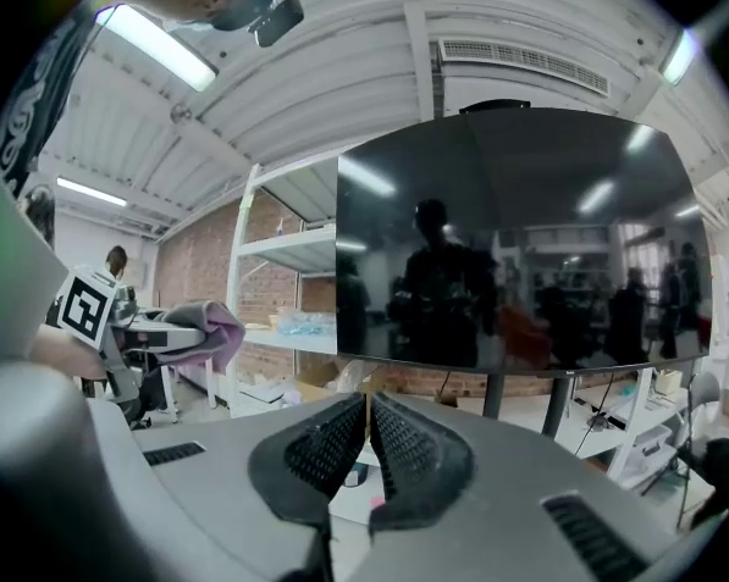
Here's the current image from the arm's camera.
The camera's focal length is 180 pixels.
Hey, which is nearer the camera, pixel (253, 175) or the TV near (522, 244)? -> the TV near (522, 244)
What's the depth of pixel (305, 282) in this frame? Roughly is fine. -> 148 cm
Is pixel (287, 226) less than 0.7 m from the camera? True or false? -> false
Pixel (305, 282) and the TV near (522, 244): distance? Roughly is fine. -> 142 cm
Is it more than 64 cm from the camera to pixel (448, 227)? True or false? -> false
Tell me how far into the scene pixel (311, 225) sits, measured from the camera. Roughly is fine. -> 148 cm
